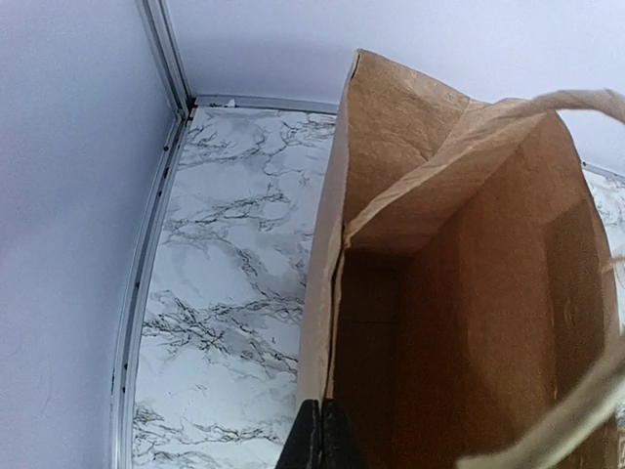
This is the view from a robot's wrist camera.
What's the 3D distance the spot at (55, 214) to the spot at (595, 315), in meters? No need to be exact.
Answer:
~0.43 meters
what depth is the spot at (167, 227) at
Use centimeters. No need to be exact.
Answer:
~42 centimeters
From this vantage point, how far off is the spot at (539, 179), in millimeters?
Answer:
~160 millimeters
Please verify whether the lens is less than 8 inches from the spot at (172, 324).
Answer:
no
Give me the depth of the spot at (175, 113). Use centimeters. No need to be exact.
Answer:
~51 centimeters
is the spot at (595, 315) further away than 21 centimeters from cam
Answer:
no
